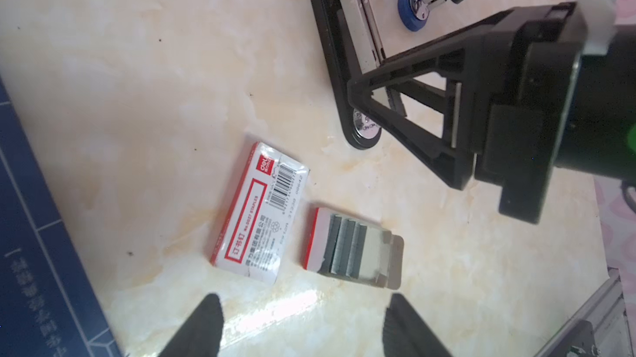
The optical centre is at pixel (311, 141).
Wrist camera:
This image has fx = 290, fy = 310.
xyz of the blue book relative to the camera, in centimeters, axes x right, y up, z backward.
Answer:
(-11.1, -6.7, -10.9)
